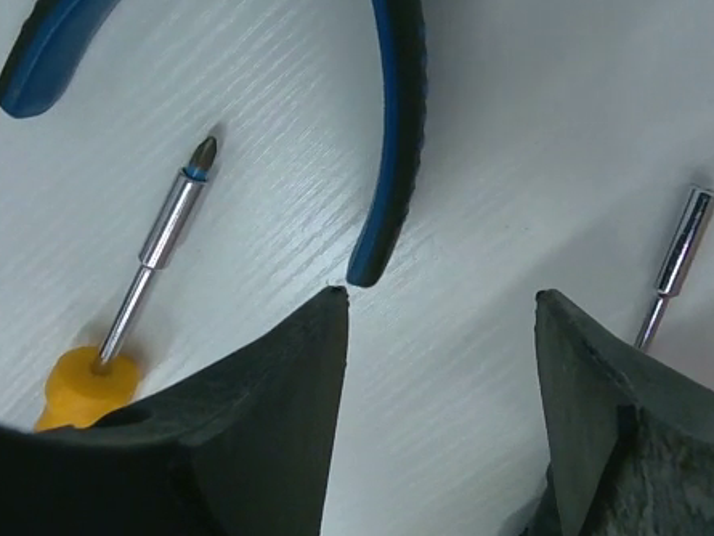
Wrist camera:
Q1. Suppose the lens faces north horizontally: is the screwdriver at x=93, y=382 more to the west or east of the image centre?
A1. West

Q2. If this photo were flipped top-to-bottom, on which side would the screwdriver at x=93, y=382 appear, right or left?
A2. Left

